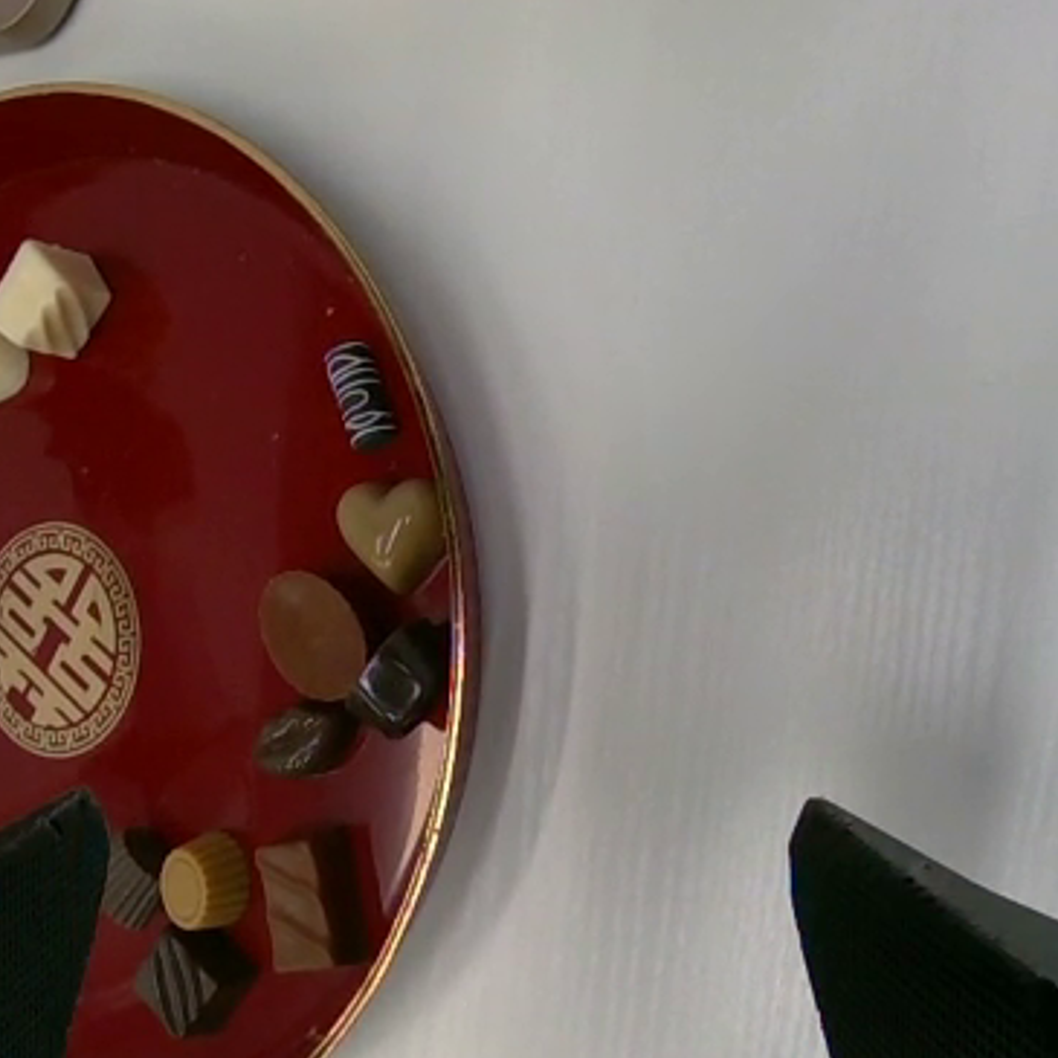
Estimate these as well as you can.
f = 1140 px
In photo terms, if a rope tied to the gold emblem is pulled leftwards, does the gold emblem move away from the centre or toward the centre?
away from the centre
Suppose someone pokes the gold emblem so it slides right in the picture; does it go toward the centre or away from the centre of the frame?
toward the centre
